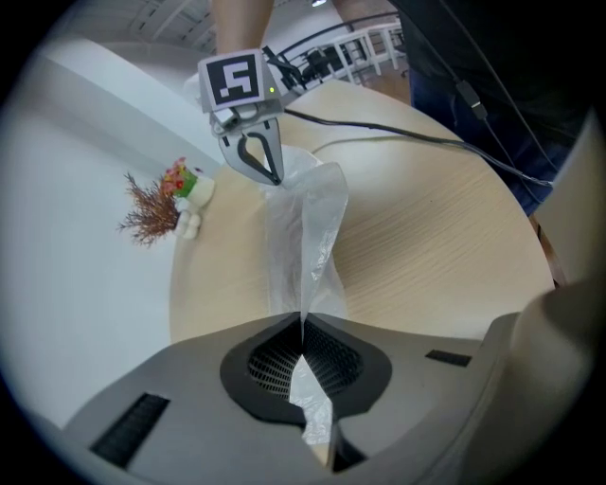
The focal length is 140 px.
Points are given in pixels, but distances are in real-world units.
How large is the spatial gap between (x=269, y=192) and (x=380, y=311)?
270mm

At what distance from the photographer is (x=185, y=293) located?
41.2 centimetres

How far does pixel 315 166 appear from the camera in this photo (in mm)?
229

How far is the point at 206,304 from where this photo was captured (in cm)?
30.6

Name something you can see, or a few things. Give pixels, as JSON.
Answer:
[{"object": "film", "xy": [306, 255]}]

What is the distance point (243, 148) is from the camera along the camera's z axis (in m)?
0.19

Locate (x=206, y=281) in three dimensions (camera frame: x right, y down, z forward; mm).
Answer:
(-250, 113, 332)

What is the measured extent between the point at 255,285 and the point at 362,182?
23.0cm

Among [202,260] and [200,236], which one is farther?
[200,236]

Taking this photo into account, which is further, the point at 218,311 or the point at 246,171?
the point at 218,311

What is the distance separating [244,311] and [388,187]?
292mm

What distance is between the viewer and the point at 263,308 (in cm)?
20.8

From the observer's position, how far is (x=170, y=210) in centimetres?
37.2

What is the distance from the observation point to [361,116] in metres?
0.21

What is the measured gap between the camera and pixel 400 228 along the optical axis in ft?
0.46

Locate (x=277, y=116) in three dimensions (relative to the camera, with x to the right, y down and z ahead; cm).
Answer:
(-3.3, -17.4, 16.4)

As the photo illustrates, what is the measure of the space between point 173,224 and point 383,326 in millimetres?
593

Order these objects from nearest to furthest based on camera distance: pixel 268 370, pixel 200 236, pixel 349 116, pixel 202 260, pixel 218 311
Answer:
pixel 268 370 < pixel 349 116 < pixel 218 311 < pixel 202 260 < pixel 200 236
